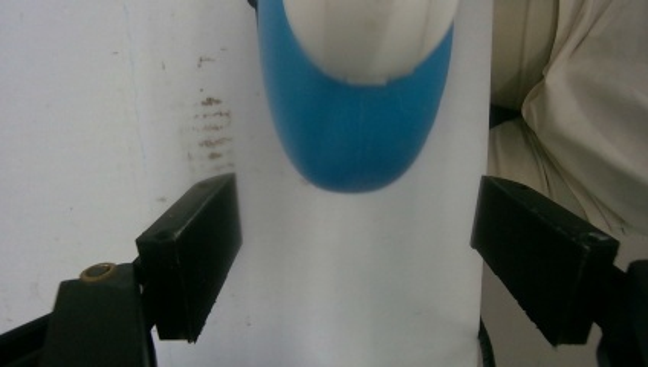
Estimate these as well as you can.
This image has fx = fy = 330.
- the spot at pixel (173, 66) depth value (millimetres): 269
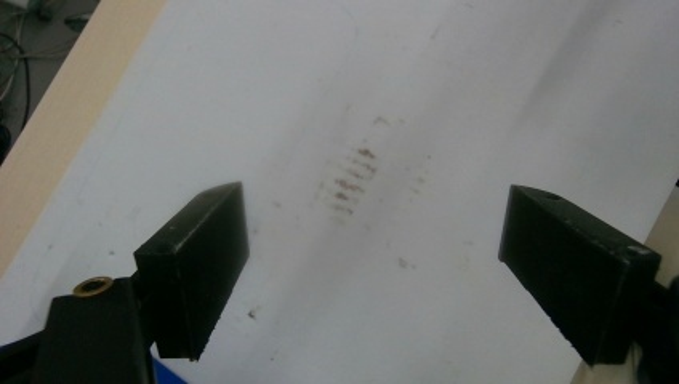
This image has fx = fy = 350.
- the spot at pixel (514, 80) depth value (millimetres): 306
